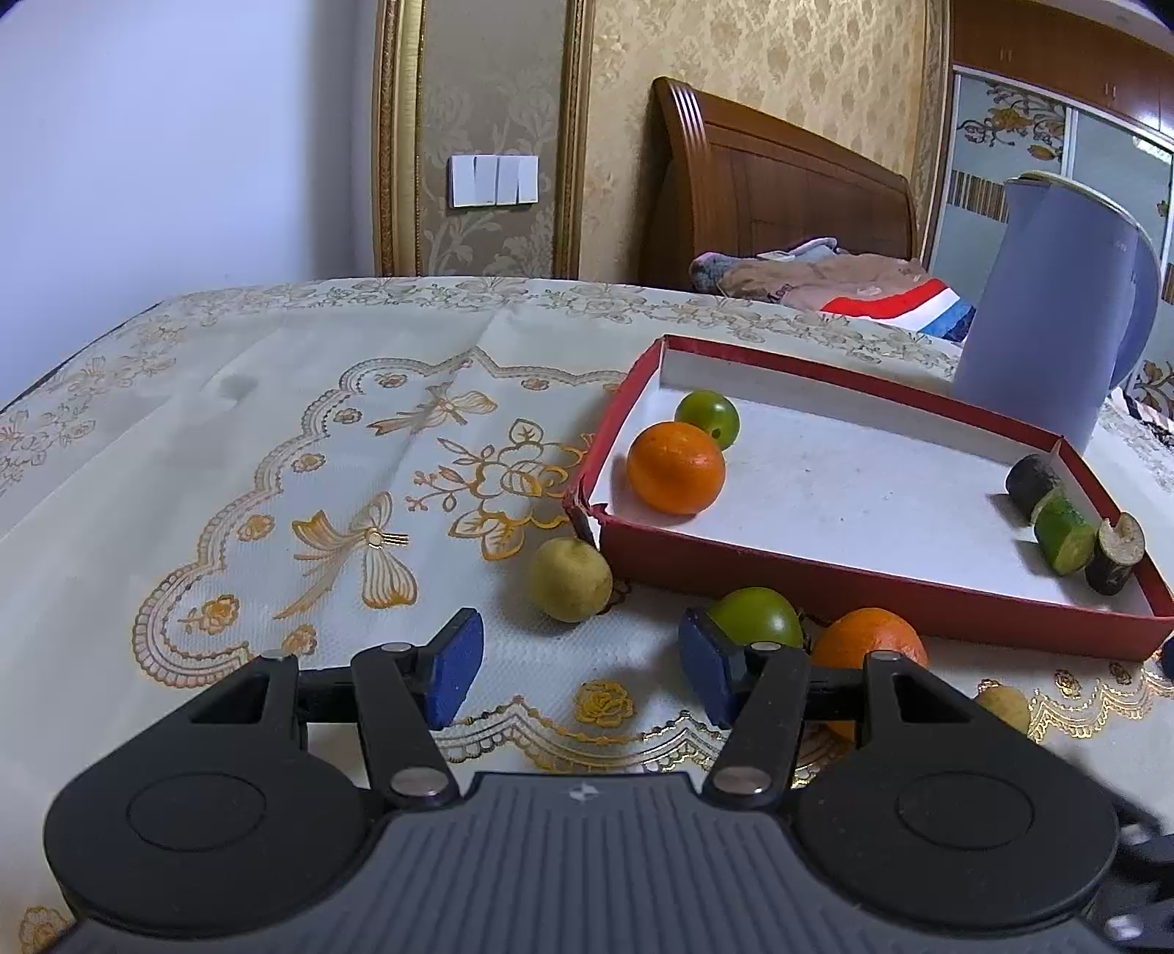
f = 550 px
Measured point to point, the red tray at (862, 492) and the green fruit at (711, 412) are 95 mm apart.
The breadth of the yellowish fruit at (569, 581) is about 29 mm.
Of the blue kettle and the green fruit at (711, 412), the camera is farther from the blue kettle.
